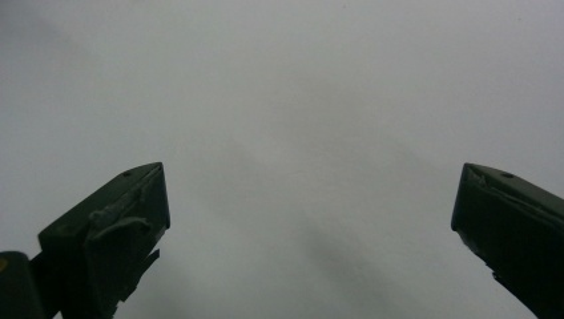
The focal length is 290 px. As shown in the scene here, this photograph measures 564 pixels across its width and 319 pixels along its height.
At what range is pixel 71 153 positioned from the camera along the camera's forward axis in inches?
7.45

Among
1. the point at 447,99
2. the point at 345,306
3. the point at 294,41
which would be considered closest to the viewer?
the point at 345,306

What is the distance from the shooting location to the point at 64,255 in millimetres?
55

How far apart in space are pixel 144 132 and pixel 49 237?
0.500ft

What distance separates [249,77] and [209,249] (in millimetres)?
124

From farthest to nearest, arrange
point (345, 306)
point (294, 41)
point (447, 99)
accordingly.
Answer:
point (294, 41) > point (447, 99) > point (345, 306)

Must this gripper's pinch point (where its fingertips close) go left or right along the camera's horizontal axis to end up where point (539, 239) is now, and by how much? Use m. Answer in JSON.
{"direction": "right", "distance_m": 0.046}

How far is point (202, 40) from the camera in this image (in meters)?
0.233

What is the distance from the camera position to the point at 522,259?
6.5cm

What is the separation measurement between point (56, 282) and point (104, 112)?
0.178 m

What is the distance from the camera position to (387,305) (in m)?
0.143

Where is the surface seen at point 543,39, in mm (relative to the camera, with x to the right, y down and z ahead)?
(200, -92, 220)

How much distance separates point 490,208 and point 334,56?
173mm

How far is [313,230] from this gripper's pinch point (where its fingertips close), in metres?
0.060

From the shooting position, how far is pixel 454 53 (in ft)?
0.713

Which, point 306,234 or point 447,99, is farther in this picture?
point 447,99

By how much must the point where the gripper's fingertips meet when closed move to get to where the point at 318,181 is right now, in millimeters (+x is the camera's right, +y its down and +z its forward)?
(14, 7, 62)

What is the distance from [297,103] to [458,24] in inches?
5.97

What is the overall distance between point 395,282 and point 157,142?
16.5cm

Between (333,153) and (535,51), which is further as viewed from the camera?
(535,51)

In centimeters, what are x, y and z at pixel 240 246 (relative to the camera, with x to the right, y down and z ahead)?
(-2.3, 4.8, 15.9)

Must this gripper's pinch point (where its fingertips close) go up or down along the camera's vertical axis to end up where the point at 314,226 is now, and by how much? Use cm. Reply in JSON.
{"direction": "down", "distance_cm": 3.1}

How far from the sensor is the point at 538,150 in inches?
7.02

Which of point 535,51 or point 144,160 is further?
point 535,51

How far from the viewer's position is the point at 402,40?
225mm

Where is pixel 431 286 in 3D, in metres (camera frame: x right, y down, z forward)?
(0.077, 0.065, 0.147)

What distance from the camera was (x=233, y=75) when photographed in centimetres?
21.5
